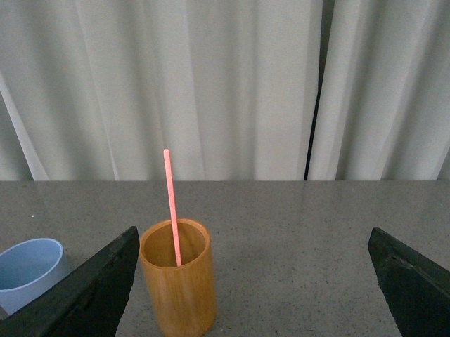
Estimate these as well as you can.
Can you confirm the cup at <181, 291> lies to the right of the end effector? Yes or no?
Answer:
No
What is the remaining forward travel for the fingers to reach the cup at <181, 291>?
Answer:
Still 4.4 inches.
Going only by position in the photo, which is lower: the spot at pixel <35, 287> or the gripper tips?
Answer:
In the photo, the spot at pixel <35, 287> appears lower than the gripper tips.
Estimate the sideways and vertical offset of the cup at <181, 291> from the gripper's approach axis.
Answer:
Go 2.1 inches left and 7.1 inches down.
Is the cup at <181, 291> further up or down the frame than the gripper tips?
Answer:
In the frame, the cup at <181, 291> appears further down.
